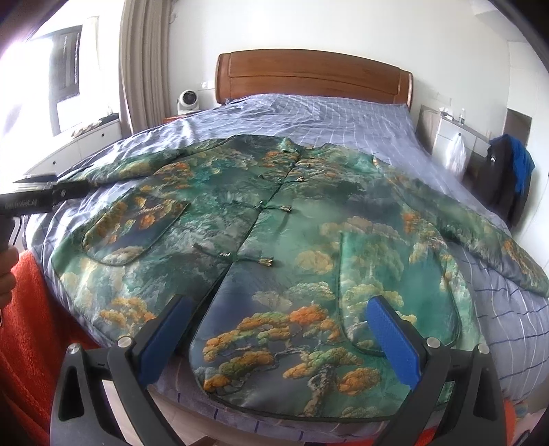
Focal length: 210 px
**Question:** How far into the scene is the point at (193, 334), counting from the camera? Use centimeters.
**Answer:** 14.2 centimeters

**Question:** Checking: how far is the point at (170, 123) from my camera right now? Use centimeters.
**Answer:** 88.7 centimeters

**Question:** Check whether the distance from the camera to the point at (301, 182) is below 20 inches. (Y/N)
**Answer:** Y

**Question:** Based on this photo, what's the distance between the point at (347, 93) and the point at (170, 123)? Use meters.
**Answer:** 1.486 meters

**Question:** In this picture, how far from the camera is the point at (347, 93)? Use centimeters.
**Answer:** 149.4 centimeters

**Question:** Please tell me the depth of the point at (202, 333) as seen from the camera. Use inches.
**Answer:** 5.5 inches

